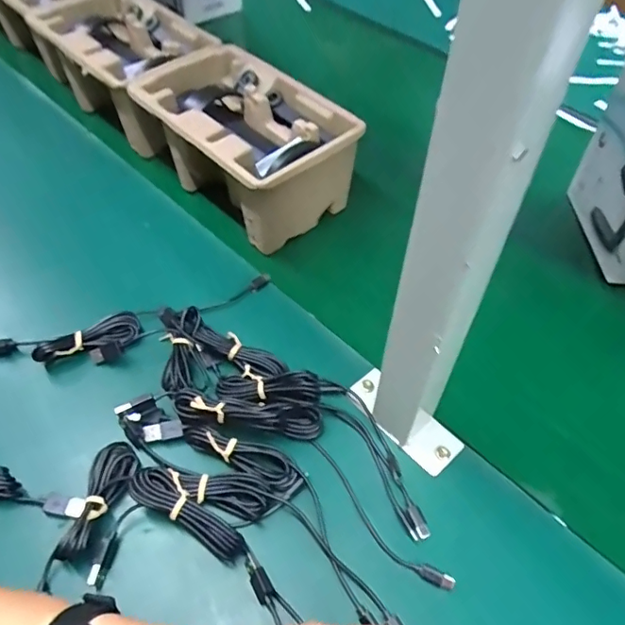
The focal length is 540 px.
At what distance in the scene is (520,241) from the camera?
0.73m

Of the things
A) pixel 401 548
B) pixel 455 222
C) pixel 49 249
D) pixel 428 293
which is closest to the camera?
pixel 455 222

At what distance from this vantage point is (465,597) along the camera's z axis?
390mm

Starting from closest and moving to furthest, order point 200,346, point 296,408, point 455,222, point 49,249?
point 455,222 → point 296,408 → point 200,346 → point 49,249

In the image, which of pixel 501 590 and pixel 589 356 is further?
pixel 589 356

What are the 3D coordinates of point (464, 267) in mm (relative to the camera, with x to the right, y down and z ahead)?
(77, -23, 275)

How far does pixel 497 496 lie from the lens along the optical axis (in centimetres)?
41.2

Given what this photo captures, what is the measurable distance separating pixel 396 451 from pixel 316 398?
76 mm

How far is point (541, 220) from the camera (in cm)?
73.4

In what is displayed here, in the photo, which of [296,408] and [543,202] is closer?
[296,408]

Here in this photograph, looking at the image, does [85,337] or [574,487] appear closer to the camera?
[85,337]

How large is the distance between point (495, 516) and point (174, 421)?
25.8 centimetres

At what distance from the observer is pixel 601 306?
2.256 feet

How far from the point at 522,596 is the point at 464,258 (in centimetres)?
27.1

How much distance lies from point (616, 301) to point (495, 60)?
1.881ft

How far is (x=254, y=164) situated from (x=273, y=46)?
22.14 inches

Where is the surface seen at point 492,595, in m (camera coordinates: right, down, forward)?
(0.130, 0.204, 0.391)

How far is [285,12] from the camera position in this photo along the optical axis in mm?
940

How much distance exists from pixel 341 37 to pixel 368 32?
53 mm

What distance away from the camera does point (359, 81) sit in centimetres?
108.4

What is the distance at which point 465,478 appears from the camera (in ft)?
1.38

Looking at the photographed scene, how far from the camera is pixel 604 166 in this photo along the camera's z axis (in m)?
0.56

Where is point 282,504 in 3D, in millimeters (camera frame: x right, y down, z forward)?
(-22, 145, 408)
